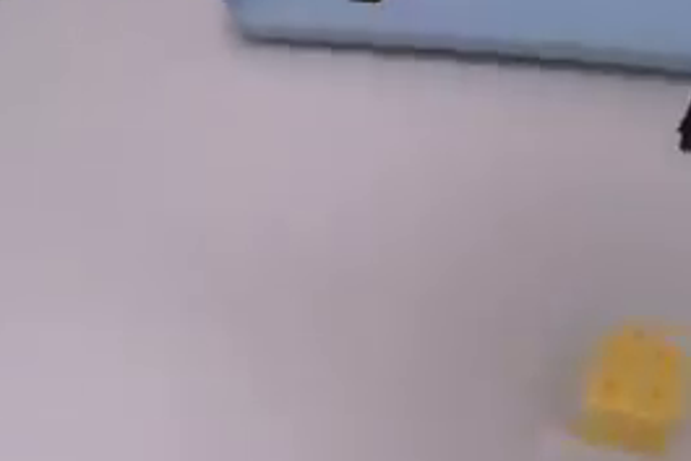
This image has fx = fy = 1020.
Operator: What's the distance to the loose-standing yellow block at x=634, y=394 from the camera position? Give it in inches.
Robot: 13.7 inches
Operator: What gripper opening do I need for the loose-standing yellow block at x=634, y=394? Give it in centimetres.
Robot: 3.5 centimetres
